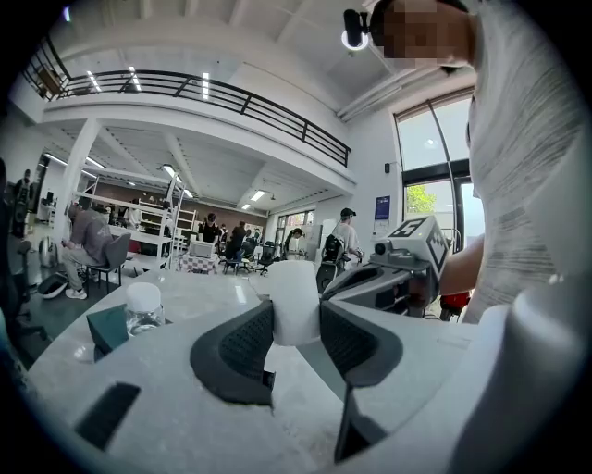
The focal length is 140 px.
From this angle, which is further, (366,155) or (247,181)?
(247,181)

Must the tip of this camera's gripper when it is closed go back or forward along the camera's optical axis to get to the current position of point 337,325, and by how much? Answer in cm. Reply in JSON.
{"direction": "back", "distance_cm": 3.2}

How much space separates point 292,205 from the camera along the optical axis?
16.624 ft

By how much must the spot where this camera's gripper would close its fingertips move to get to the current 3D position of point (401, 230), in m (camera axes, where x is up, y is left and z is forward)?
(0.059, -0.158, 0.080)

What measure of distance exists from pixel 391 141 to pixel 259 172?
123.55 inches

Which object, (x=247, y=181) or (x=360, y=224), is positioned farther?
(x=247, y=181)

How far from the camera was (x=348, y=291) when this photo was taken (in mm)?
142

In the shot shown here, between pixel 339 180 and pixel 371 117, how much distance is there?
85.36 inches

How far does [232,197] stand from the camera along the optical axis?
17.415 ft

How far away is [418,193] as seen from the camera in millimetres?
2185

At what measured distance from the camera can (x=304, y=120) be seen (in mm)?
2660

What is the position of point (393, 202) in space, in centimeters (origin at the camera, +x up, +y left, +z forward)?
(60.2, -184.9, 232.4)

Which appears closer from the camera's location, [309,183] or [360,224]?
[360,224]

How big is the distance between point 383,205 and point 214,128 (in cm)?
327.1

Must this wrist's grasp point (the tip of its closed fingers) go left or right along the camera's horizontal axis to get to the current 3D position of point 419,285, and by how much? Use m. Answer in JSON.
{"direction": "right", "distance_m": 0.152}

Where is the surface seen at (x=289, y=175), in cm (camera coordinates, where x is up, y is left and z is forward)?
(145.8, 18.9, 333.0)

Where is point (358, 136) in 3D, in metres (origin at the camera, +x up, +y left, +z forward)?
(2.628, -1.667, 3.146)

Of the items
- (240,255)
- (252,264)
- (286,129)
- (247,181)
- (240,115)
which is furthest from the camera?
(252,264)

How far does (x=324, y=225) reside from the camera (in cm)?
335.7

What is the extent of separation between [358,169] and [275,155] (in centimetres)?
208.3

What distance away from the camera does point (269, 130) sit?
2057 millimetres

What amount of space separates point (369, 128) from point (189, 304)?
4.523 metres

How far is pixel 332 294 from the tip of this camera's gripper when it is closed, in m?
0.049

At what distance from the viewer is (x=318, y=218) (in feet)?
13.171

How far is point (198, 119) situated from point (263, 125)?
1.053 metres

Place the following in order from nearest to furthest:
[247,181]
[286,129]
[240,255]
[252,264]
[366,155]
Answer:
1. [286,129]
2. [366,155]
3. [247,181]
4. [240,255]
5. [252,264]

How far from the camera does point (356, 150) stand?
317.6 centimetres
